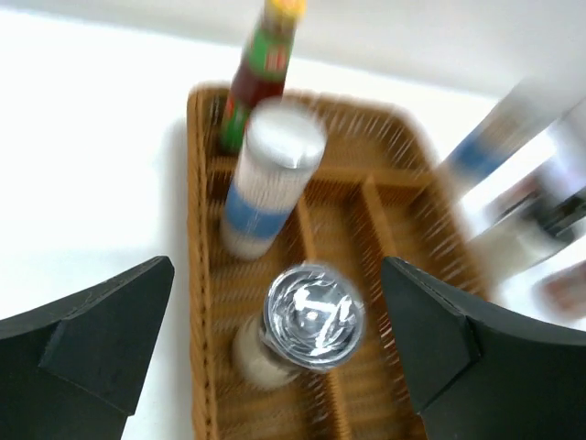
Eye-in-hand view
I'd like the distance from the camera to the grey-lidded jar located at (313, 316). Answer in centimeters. Close to 21 cm.
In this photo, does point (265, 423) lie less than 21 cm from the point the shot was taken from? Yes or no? no
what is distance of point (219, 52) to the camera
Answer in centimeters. 55 cm, roughly.
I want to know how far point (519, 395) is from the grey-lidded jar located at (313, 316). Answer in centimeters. Roughly 15 cm.
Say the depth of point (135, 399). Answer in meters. Point (135, 399) sits about 0.12 m away.
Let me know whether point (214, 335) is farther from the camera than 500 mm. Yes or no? no
